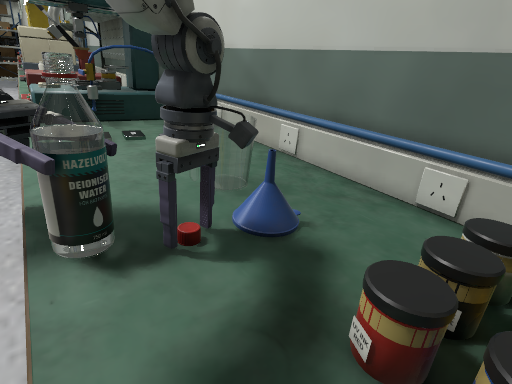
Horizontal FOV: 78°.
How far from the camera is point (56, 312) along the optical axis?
318 millimetres

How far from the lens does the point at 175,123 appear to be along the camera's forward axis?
0.37m

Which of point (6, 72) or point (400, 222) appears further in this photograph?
point (6, 72)

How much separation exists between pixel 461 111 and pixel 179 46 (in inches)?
21.61

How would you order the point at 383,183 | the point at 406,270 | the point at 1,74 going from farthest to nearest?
the point at 1,74
the point at 383,183
the point at 406,270

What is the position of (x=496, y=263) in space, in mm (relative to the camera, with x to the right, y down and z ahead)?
(237, 71, 310)

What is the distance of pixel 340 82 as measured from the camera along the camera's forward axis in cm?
82.4

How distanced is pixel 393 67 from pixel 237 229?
1.692ft

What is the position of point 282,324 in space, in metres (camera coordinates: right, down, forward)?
(0.028, 0.138, 0.327)

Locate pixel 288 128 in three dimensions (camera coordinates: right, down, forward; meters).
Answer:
(0.096, -0.187, 0.925)

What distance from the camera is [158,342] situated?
294 millimetres

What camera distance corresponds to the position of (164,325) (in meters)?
0.31

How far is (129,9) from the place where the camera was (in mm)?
296

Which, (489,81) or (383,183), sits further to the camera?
(383,183)

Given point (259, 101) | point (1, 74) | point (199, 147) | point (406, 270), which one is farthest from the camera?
point (1, 74)

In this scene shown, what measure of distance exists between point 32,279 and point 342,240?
0.42 m

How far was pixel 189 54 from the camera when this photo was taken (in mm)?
335

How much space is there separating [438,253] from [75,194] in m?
0.40

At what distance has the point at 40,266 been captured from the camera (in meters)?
0.38

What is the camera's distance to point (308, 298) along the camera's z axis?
1.203 ft

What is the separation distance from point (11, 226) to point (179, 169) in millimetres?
2254

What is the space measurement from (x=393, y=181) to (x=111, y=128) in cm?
93.7

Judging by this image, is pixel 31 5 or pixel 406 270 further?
pixel 31 5
